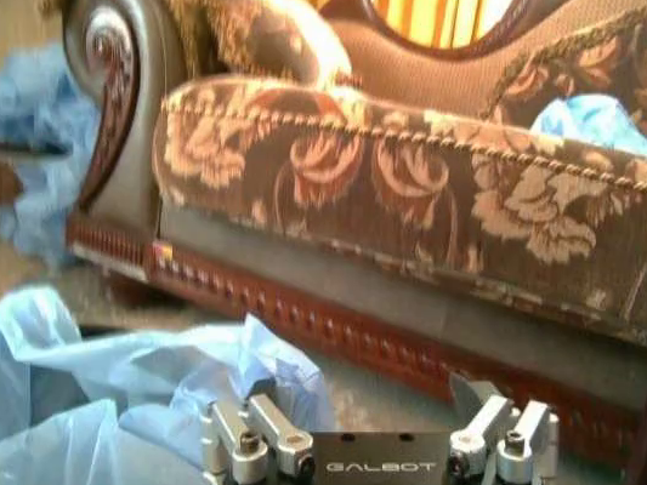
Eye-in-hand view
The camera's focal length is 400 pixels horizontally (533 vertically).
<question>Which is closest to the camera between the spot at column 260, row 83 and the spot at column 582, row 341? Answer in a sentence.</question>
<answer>Looking at the spot at column 260, row 83 and the spot at column 582, row 341, the camera sits closer to the spot at column 582, row 341.</answer>
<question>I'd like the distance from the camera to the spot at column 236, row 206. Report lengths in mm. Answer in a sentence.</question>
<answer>The spot at column 236, row 206 is at a depth of 780 mm.</answer>
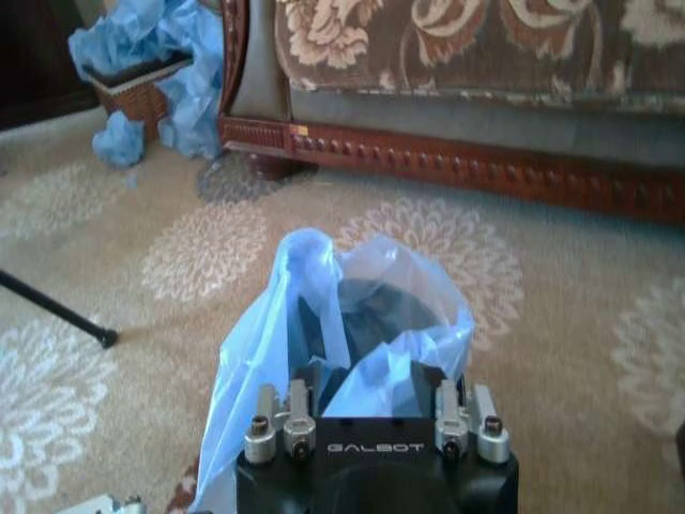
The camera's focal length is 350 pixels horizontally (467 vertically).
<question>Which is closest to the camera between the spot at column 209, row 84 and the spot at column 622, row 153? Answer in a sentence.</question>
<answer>Looking at the spot at column 209, row 84 and the spot at column 622, row 153, the camera sits closer to the spot at column 622, row 153.</answer>
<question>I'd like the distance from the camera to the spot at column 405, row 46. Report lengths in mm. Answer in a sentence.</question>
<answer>The spot at column 405, row 46 is at a depth of 672 mm.</answer>
